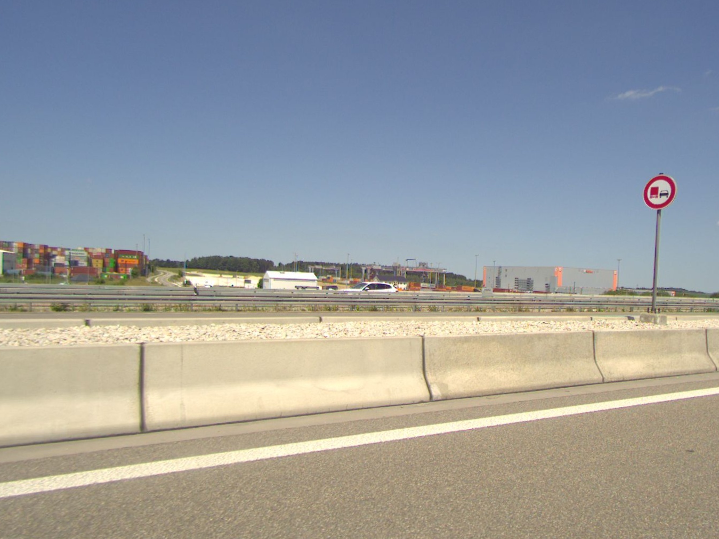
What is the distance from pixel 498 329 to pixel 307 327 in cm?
327

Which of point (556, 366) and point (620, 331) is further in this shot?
point (620, 331)

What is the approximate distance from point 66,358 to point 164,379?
35.8 inches

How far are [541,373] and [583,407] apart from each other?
61.7 inches

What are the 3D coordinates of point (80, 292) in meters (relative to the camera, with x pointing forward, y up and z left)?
(21.40, -0.91, 11.12)

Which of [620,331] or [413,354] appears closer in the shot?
[413,354]

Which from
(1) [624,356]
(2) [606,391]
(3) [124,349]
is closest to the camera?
(3) [124,349]

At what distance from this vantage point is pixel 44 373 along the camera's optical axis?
4.99 meters

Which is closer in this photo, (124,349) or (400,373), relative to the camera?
(124,349)

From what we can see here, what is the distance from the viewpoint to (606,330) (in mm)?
8960

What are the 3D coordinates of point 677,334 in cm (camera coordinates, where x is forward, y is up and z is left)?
(994, -121, -618)

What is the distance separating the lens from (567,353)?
8427 mm

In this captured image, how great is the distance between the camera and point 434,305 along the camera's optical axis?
102 feet

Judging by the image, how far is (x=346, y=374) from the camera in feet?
21.3

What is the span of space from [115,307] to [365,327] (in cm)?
1800

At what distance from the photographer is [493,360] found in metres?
7.65

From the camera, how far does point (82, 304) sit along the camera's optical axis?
22658 mm

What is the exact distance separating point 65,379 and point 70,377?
0.04 metres

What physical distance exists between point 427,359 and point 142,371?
359 cm

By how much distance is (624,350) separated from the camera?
30.0ft

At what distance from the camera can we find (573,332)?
854 cm

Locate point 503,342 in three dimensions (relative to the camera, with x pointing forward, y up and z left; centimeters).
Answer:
(777, -105, -217)

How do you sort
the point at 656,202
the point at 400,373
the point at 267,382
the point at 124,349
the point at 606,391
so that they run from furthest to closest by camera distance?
the point at 656,202, the point at 606,391, the point at 400,373, the point at 267,382, the point at 124,349
